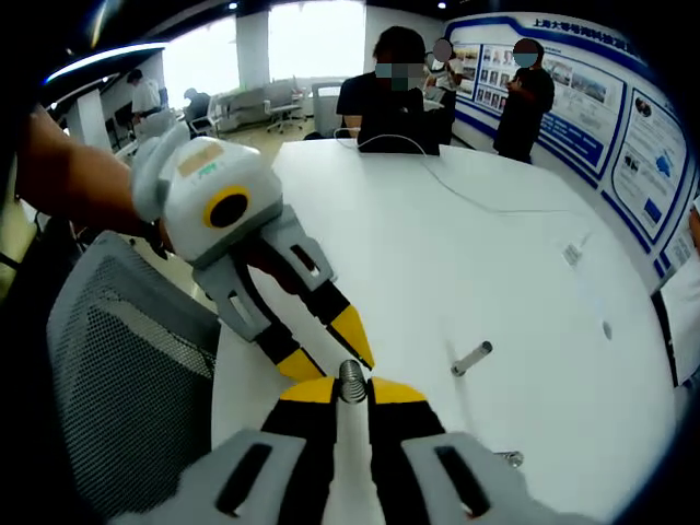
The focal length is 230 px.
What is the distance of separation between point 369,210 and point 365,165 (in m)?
0.180

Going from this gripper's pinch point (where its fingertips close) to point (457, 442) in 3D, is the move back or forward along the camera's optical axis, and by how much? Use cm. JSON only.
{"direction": "back", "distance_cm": 7.8}

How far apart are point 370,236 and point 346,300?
180 mm

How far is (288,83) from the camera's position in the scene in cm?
286.6

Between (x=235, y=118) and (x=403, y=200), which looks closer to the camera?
(x=403, y=200)

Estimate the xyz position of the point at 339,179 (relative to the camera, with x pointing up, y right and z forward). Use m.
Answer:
(0.176, -0.028, 0.429)

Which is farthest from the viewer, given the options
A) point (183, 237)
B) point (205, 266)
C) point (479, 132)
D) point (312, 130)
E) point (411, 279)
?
point (312, 130)

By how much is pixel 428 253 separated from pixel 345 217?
136 millimetres

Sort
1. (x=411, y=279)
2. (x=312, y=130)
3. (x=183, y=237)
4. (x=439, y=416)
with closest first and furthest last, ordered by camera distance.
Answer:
1. (x=183, y=237)
2. (x=439, y=416)
3. (x=411, y=279)
4. (x=312, y=130)

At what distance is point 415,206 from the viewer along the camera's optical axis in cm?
37.6

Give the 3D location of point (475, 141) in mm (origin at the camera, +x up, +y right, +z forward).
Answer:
(1958, 1855, 2781)

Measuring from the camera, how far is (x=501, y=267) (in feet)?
0.956

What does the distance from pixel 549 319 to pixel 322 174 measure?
48.1cm

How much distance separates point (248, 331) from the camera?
133mm

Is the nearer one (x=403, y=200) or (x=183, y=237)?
(x=183, y=237)

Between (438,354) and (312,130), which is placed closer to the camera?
(438,354)

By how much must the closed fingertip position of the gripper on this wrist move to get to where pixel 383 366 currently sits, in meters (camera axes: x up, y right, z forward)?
(-0.030, 0.023, 0.076)

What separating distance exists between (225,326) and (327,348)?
4.56 inches

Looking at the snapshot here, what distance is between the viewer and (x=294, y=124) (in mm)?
3238

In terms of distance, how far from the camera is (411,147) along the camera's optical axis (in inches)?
20.92

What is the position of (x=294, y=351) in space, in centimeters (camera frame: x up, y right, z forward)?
(-5.3, -3.8, 13.9)

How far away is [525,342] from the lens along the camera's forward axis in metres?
0.213

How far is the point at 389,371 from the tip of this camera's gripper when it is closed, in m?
0.086

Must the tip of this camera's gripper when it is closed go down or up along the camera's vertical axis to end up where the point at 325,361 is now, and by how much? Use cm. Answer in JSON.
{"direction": "down", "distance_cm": 2.5}

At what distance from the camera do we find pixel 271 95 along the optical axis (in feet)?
9.510

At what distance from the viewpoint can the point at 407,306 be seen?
247mm

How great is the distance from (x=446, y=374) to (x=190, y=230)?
235 mm
